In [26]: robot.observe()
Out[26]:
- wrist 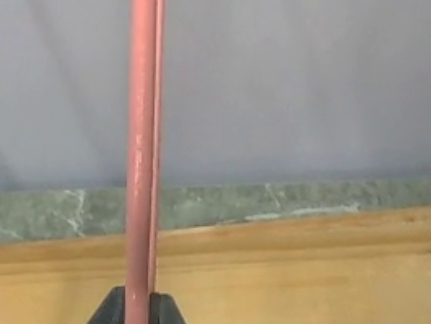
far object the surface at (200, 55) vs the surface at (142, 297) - the surface at (200, 55)
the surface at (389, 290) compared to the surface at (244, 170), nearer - the surface at (389, 290)
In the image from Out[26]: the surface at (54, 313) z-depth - 55.6 cm
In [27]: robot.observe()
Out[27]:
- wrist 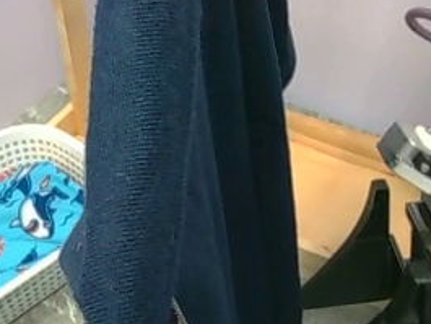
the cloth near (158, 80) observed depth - 10.2 cm
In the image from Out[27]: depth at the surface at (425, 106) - 96.0 cm
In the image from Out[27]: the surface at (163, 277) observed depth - 10.1 cm
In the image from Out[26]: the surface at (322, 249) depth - 54.0 cm
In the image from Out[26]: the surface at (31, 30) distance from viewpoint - 53.8 cm
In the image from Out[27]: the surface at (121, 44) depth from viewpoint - 10.2 cm
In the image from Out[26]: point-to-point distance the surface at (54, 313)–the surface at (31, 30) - 24.7 cm
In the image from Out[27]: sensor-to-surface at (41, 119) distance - 102.4 cm
